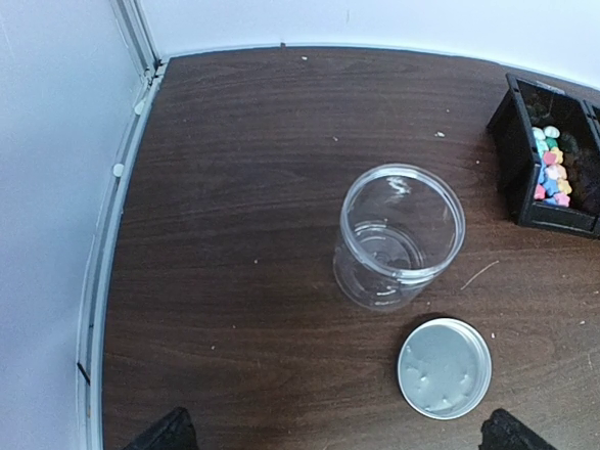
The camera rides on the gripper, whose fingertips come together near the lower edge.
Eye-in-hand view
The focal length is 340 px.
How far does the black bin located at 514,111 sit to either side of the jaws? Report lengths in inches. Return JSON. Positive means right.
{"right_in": 7.9}
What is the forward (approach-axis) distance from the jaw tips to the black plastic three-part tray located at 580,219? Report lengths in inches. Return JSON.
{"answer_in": 9.4}
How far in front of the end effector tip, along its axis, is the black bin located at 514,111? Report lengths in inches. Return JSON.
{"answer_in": 12.2}
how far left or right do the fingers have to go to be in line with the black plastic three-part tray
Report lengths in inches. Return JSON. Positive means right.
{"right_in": 10.4}
